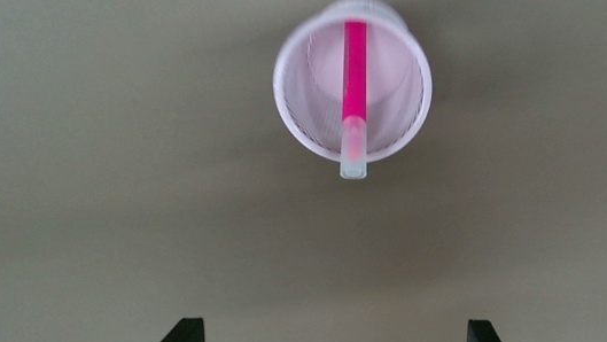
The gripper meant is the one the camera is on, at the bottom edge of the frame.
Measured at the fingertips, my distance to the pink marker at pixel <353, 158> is 11.5 centimetres.
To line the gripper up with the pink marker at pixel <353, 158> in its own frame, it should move 0.3 centimetres to the right and 5.5 centimetres up.
